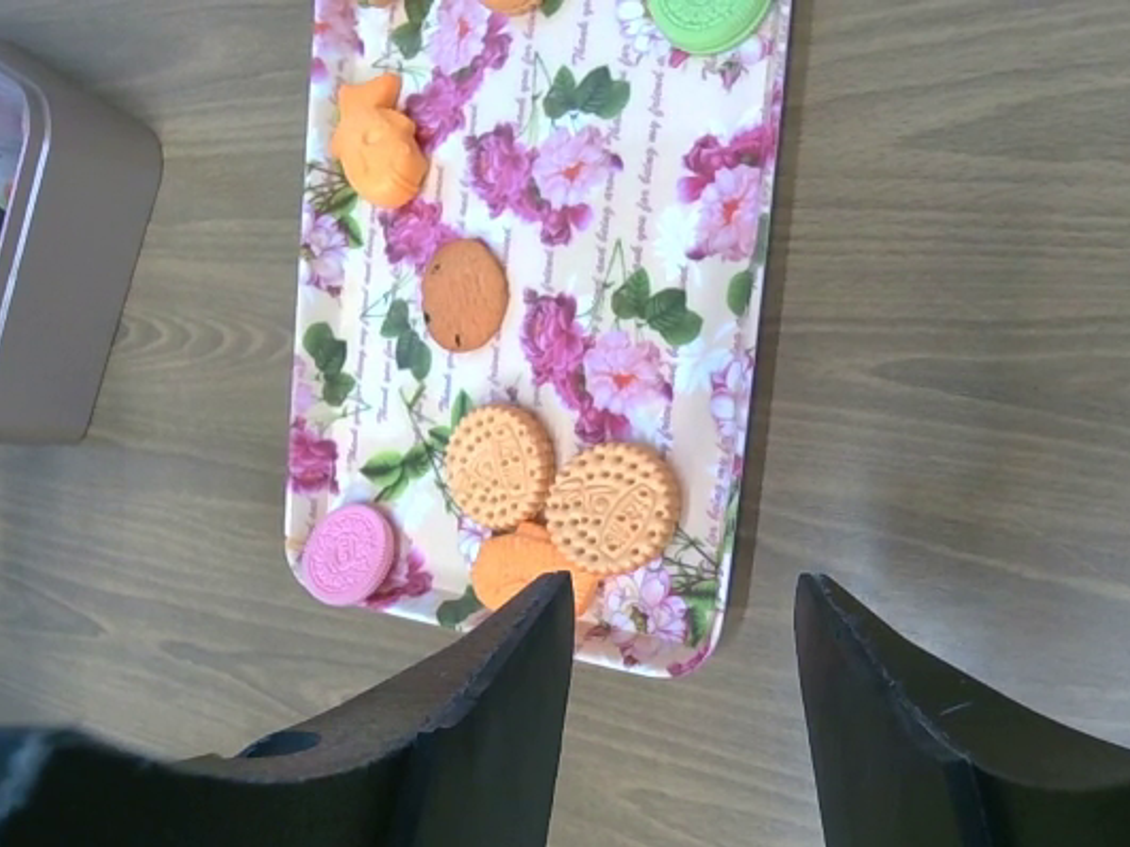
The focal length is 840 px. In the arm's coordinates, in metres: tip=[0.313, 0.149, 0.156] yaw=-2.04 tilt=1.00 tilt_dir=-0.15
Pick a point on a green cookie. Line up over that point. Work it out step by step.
Green cookie: at (703, 41)
Where the gripper would land: (864, 582)
Error right in the picture ≈ -0.046 m
Error up in the picture ≈ 0.183 m
Picture right, in the arm's axes = (cos(yaw), sin(yaw)) = (cos(-2.04), sin(-2.04)) = (-0.452, -0.892)
Picture up, in the arm's axes = (-sin(yaw), cos(yaw)) = (0.892, -0.452)
Move = error right · picture right + error up · picture up = -0.046 · (-0.452, -0.892) + 0.183 · (0.892, -0.452) = (0.184, -0.042) m
New position = tip + move = (0.313, 0.149) + (0.184, -0.042) = (0.497, 0.107) m
Distance to move = √(0.184² + (-0.042)²) = 0.189 m
Lined up to begin with (within 0.02 m)? 0.189 ≥ 0.02, so no
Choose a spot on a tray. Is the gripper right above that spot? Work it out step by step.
Tray: at (609, 158)
Where the gripper would land: (864, 582)
Error right in the picture ≈ -0.086 m
Error up in the picture ≈ 0.154 m
Picture right, in the arm's axes = (cos(yaw), sin(yaw)) = (cos(-2.04), sin(-2.04)) = (-0.452, -0.892)
Picture up, in the arm's axes = (-sin(yaw), cos(yaw)) = (0.892, -0.452)
Move = error right · picture right + error up · picture up = -0.086 · (-0.452, -0.892) + 0.154 · (0.892, -0.452) = (0.176, 0.007) m
New position = tip + move = (0.313, 0.149) + (0.176, 0.007) = (0.489, 0.156) m
Distance to move = √(0.176² + 0.007²) = 0.176 m
Lined up (within 0.02 m)? 0.176 ≥ 0.02, so no
